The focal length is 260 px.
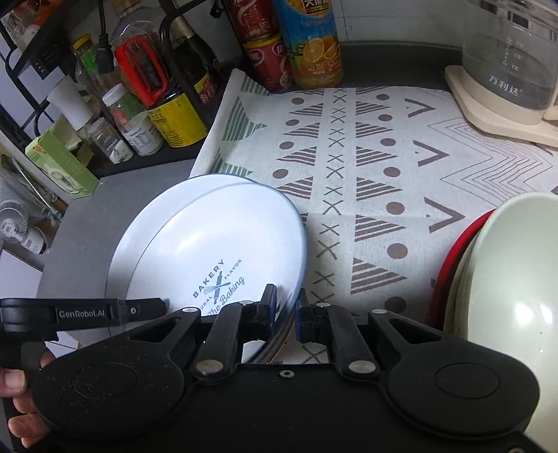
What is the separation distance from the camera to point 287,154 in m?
0.310

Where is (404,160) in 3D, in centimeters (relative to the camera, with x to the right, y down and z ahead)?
(13.2, -7.8, 26.3)

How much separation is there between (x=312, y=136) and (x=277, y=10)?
0.194m

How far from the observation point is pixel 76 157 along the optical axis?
41.2 cm

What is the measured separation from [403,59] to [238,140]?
0.314 metres

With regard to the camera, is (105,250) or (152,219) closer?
(152,219)

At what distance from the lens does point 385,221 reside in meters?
0.234

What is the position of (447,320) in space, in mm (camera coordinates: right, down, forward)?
(77, 44, 102)

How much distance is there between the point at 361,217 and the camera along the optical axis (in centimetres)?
24.2

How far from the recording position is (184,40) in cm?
26.6

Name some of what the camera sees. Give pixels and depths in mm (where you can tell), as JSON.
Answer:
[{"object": "glass kettle", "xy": [515, 59]}, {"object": "juice bottle", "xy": [310, 38], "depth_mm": 286}, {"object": "patterned cloth", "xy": [366, 156], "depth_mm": 278}, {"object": "green box", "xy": [59, 167]}, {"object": "red bowl", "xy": [457, 244], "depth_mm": 128}, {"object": "pale green bowl", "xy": [515, 296]}]

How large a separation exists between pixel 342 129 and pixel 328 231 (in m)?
0.147

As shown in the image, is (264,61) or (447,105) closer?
(447,105)

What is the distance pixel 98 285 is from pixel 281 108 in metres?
0.378

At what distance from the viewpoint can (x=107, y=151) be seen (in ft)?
1.224

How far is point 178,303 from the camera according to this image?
0.196 metres

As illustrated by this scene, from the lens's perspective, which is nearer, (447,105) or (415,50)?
(447,105)

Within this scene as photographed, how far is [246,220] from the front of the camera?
0.202 m
